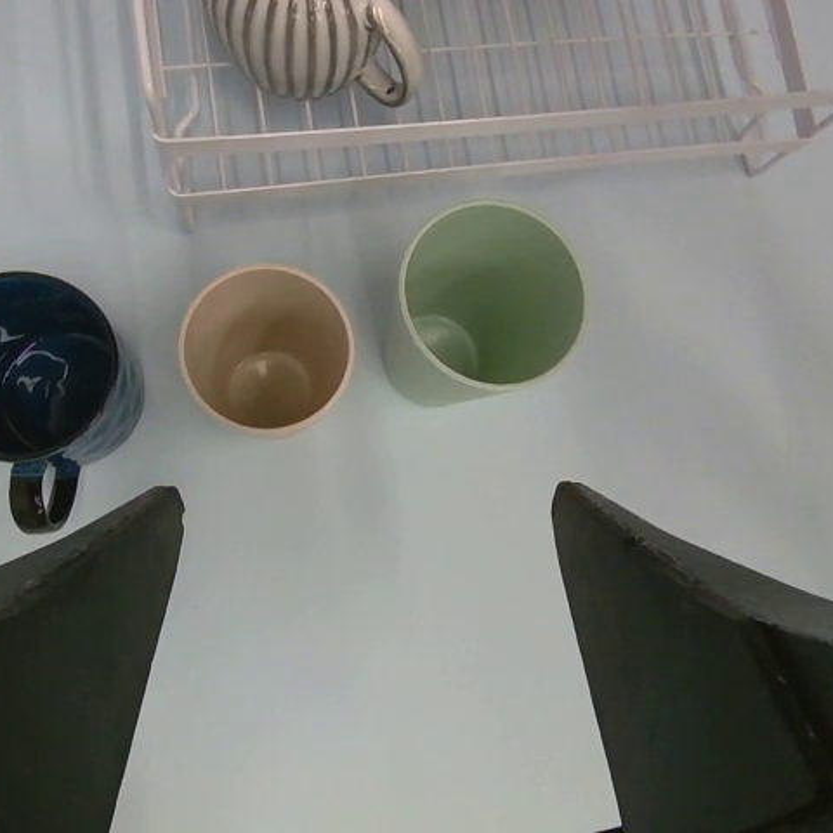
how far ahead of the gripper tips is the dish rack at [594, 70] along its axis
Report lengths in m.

0.402m

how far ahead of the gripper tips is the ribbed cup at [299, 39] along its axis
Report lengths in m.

0.275m

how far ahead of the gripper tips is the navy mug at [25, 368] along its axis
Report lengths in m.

0.181m

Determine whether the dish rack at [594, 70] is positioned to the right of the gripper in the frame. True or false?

True

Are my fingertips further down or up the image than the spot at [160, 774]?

Up

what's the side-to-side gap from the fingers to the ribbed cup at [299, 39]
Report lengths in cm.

Left: 3.4cm

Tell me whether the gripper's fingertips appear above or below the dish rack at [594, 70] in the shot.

Below

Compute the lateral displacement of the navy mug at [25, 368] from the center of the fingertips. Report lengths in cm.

Left: 19.2cm

